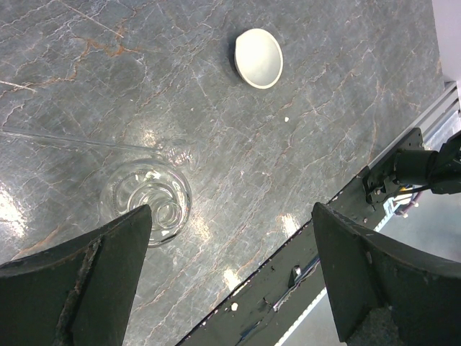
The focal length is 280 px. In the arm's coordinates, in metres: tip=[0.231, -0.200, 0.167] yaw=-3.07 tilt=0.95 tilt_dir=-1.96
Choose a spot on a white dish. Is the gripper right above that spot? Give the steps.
White dish: at (258, 52)
Spot straight below the gripper: (149, 185)
Offset right in the image ≈ 0.121 m
Offset up in the image ≈ 0.149 m
Image right, in the arm's axes = (cos(yaw), sin(yaw)) = (cos(-3.07), sin(-3.07)) = (-0.997, -0.072)
Image up, in the arm's axes = (-sin(yaw), cos(yaw)) = (0.072, -0.997)
Move = offset right · image right + offset up · image up = 0.121 · (-0.997, -0.072) + 0.149 · (0.072, -0.997) = (-0.110, -0.157) m
Goal = tip + move = (0.231, -0.200) + (-0.110, -0.157) = (0.121, -0.357) m
Length of the move = √((-0.110)² + (-0.157)²) = 0.192 m
Lined up (within 0.02 m)? 0.192 ≥ 0.02, so no
